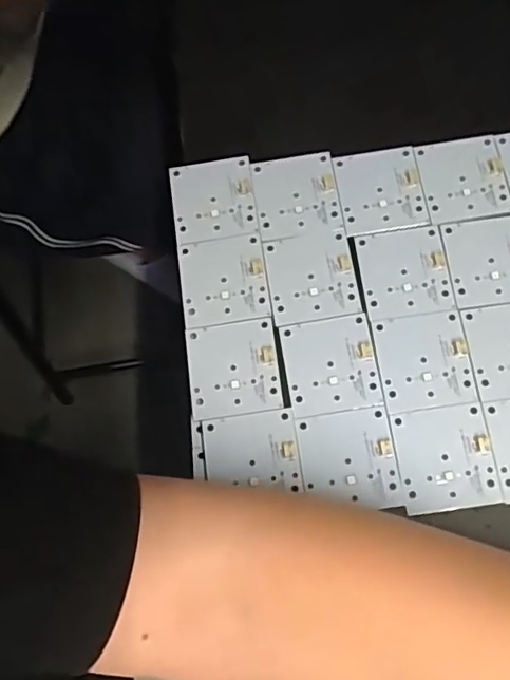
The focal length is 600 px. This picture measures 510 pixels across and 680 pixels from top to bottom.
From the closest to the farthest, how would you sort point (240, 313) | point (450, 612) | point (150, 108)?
point (450, 612) < point (240, 313) < point (150, 108)

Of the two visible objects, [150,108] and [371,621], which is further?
[150,108]

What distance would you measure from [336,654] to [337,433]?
0.324ft

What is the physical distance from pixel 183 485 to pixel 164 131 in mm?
371

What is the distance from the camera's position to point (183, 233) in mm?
320

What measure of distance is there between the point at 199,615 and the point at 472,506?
0.438 ft

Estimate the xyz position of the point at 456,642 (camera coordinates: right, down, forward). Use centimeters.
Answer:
(7.0, 10.5, 20.2)

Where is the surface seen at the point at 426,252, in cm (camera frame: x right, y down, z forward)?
(8.7, -4.4, 30.2)

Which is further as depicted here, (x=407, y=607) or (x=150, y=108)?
(x=150, y=108)

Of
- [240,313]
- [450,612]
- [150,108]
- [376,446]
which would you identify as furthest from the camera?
[150,108]

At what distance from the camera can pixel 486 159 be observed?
12.16 inches

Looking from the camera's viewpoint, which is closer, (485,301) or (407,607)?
(407,607)

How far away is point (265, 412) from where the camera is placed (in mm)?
286

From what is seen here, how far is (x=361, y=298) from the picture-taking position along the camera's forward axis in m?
0.298

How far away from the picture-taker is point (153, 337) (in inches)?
40.40

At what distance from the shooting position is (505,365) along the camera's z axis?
0.280 metres

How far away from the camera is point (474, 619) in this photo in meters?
0.204

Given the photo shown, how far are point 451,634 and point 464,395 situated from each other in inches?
4.40

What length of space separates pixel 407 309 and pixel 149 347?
78.3cm

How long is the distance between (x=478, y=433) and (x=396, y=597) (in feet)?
0.318

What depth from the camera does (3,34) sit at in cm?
44.6

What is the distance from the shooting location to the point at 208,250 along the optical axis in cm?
31.4

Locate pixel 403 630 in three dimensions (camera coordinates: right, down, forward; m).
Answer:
(0.052, 0.102, 0.204)
